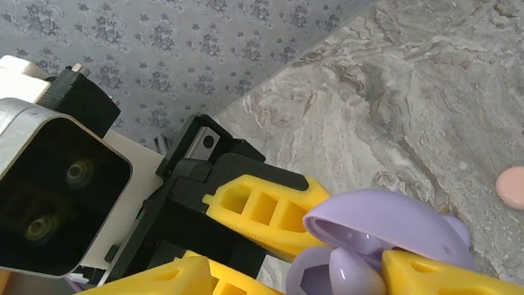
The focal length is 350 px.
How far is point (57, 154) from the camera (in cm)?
10.8
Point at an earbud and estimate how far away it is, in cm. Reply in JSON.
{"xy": [358, 285], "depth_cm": 8.4}
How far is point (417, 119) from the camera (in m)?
0.503
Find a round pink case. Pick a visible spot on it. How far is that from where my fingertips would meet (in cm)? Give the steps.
Where the fingertips would meet: at (294, 269), depth ≈ 9.4 cm
Round pink case: at (520, 187), depth ≈ 38.4 cm
Ahead = object depth - fingertip depth = 38.4 - 9.4 = 29.0 cm
Right of the fingertips ≈ 25.2 cm
Down from the fingertips ≈ 2.2 cm
Straight-line distance = √(ahead² + right² + down²) = √(29.0² + 25.2² + 2.2²) = 38.5 cm
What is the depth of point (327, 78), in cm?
62.2
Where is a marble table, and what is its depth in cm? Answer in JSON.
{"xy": [435, 82], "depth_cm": 52.5}
